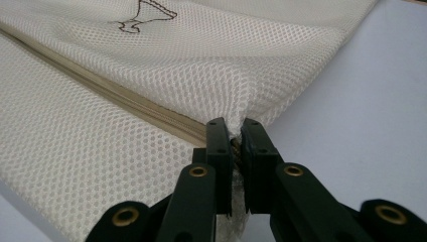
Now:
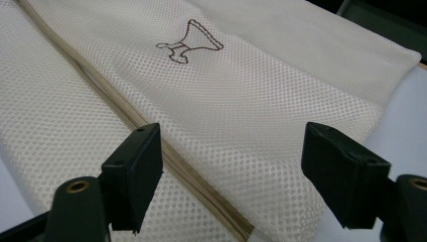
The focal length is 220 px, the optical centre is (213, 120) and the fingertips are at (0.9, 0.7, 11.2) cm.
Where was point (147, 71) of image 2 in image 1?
[92, 38]
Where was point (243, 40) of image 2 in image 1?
[195, 3]
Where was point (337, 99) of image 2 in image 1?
[295, 31]
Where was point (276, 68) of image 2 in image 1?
[231, 19]
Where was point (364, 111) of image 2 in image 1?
[324, 35]
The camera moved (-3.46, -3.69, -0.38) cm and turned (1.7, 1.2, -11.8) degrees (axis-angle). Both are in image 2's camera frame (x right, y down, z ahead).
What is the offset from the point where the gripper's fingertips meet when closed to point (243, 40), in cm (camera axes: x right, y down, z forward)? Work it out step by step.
Match in image 1: (195, 3)
Lens distortion: small
Without the rotation = (195, 3) rotated by (-1.7, -1.2, 11.8) degrees = (214, 9)
Disparity in y = 9 − 40 = -31 px
Pixels from centre = 9 − 120 = -111 px
Depth = (focal length × move down − pixels from centre × move ahead) ÷ disparity = (220 × (-3.69) − (-111) × (-0.38)) ÷ (-31) = (-811.8 − 42.18) ÷ (-31) = -853.98 ÷ (-31) = 27.5 cm
Right of the camera = (x − centre x) × depth ÷ focal length = (243 − 213) × 27.5 ÷ 220 = 3.8 cm
Down from the camera = (y − centre y) × depth ÷ focal length = (40 − 120) × 27.5 ÷ 220 = -10.0 cm
From the fingertips = (right, down, depth) − fingertips = (3.8, -10.0, 27.5) − (0.9, 0.7, 11.2) = (2.9, -10.7, 16.3) cm
Between the fingers? no
